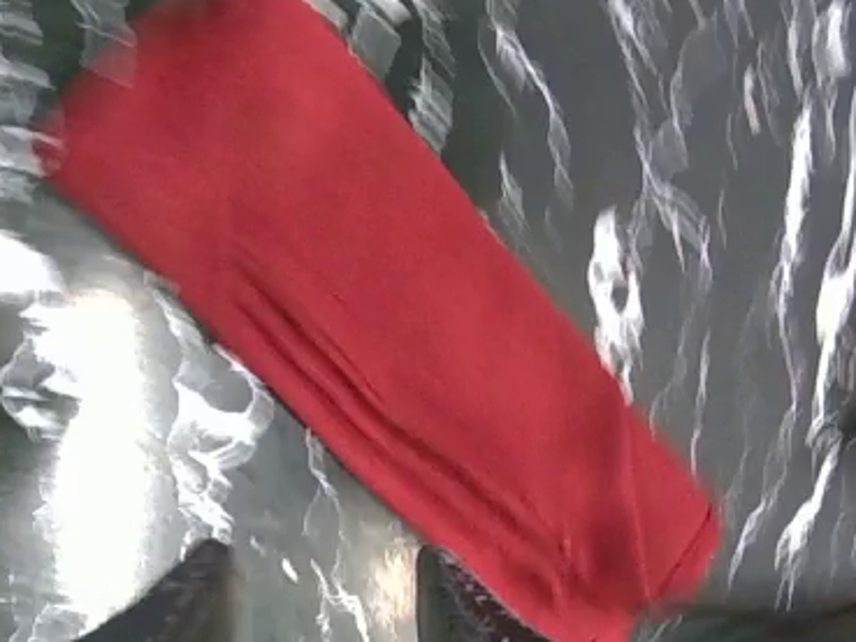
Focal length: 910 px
Give the straight-line distance between the napkin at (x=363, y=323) and the tool tip.
(a) 66 millimetres
(b) 137 millimetres
(b)
